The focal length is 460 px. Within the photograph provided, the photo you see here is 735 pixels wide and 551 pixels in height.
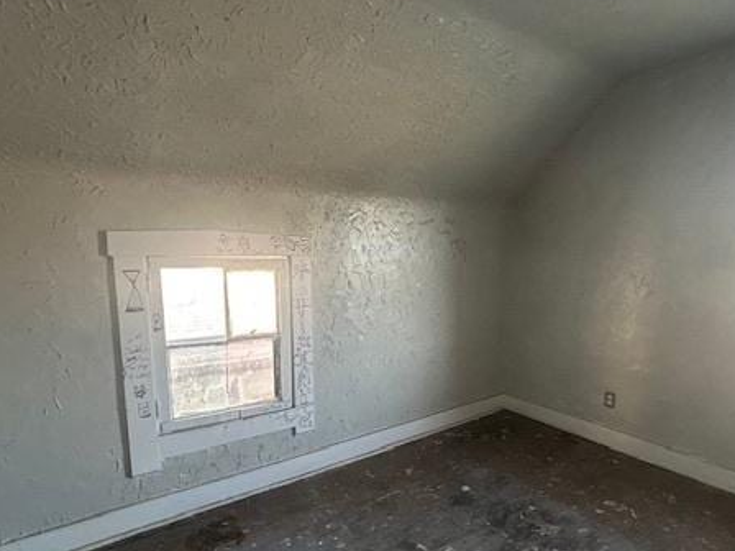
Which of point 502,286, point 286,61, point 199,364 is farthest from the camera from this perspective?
point 502,286

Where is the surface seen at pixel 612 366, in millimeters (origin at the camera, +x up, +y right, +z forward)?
(-624, 1672, 2999)

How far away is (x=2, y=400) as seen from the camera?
192cm

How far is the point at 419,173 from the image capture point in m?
2.96

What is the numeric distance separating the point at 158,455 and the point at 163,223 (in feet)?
3.71

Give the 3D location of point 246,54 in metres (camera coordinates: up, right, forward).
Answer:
(0.85, -0.46, 1.90)

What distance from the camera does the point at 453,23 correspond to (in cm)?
210

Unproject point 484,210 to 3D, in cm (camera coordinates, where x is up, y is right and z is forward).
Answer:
(48, 91, 354)

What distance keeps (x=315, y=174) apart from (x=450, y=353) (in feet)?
5.49

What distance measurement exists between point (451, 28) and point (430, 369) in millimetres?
2156

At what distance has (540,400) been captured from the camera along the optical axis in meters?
3.48

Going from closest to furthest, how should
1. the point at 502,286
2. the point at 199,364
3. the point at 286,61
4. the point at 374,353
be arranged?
1. the point at 286,61
2. the point at 199,364
3. the point at 374,353
4. the point at 502,286

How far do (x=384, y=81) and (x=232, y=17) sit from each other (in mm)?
752

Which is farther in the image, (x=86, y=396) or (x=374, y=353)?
(x=374, y=353)

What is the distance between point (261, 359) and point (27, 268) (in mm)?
1138

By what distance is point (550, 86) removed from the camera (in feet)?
8.88

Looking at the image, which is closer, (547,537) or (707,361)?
(547,537)

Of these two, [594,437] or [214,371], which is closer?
[214,371]

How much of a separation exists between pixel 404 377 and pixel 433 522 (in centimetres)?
110

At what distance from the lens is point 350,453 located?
9.53ft

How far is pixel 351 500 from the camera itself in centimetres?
243

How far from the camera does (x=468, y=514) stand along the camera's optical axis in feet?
7.48

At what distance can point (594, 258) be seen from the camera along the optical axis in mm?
3100
